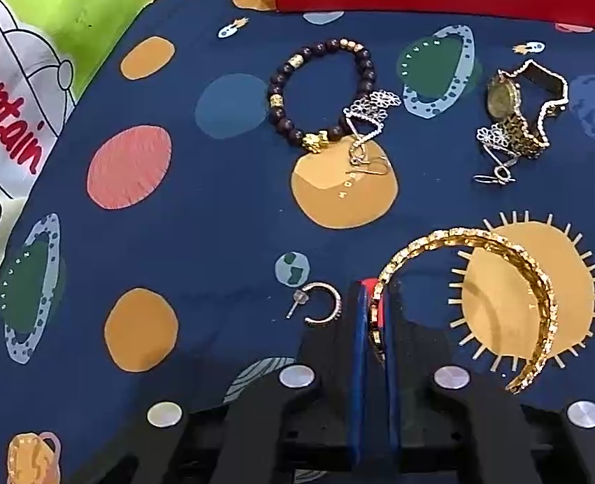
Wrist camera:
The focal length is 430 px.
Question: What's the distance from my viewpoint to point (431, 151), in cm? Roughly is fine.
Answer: It's about 19 cm away.

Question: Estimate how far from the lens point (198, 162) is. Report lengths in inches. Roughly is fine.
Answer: Approximately 8 in.

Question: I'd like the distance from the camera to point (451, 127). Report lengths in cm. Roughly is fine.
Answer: Approximately 19 cm.

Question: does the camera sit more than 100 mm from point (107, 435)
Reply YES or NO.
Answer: YES

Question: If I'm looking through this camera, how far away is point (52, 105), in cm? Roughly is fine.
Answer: Somewhere near 22 cm.

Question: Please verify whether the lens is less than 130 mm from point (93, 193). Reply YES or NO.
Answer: NO

